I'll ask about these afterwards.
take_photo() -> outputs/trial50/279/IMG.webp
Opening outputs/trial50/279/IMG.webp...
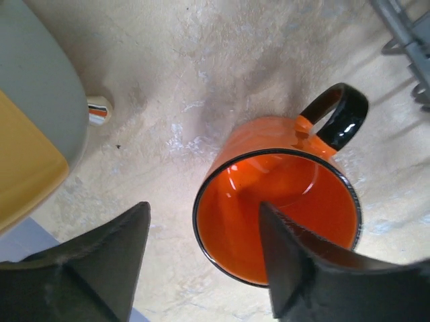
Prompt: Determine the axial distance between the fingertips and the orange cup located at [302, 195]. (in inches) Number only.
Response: 1.5

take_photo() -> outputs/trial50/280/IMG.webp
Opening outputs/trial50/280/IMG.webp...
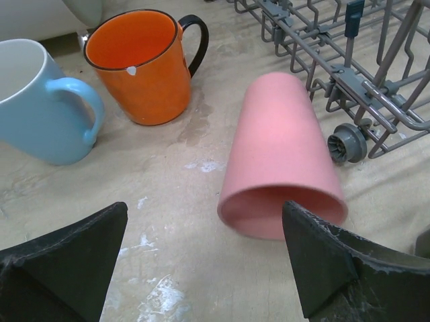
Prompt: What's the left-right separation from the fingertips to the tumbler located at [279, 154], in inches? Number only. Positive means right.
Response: 1.9

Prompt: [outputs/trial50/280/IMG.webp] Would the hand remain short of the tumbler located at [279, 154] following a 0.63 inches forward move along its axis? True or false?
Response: true

